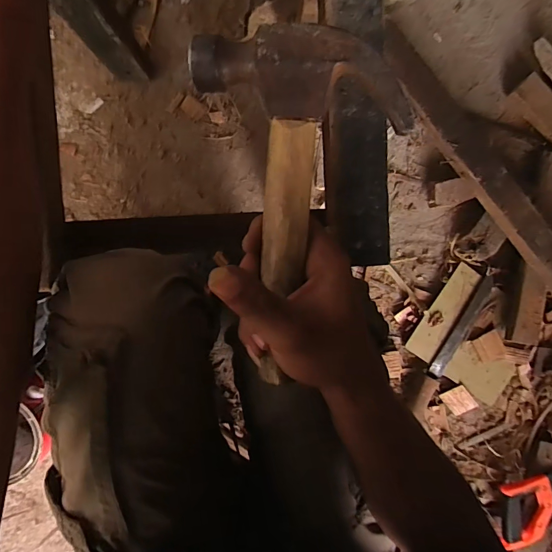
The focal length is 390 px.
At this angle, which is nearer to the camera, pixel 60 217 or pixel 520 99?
pixel 60 217

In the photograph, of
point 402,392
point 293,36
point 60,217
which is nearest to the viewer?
point 293,36

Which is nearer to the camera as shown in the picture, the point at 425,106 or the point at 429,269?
the point at 425,106

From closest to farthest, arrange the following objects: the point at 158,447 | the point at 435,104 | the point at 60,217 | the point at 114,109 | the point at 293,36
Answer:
the point at 293,36
the point at 158,447
the point at 60,217
the point at 435,104
the point at 114,109

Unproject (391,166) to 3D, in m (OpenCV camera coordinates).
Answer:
(0.226, -0.214, 0.755)

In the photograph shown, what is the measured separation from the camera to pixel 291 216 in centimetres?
23.1

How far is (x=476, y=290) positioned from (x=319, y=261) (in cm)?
64.1

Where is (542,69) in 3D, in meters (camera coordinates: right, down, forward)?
(0.504, -0.390, 0.717)

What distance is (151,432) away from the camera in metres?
0.28

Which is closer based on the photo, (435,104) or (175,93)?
(435,104)

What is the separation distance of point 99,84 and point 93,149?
4.63 inches

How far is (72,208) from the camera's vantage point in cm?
73.3

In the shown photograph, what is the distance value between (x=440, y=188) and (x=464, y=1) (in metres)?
0.37

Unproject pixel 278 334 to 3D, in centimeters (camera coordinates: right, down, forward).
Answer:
(0.1, 3.2, 21.8)

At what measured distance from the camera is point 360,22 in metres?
0.35

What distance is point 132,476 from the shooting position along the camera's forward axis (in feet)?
0.97

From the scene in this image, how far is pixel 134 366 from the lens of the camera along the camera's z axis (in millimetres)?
264

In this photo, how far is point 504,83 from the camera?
0.74 meters

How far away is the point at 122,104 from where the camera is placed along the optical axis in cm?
71.7

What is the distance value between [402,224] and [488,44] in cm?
38.0

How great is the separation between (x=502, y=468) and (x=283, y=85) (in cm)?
92.4

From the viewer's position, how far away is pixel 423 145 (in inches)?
29.56

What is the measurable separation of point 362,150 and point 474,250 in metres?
0.49
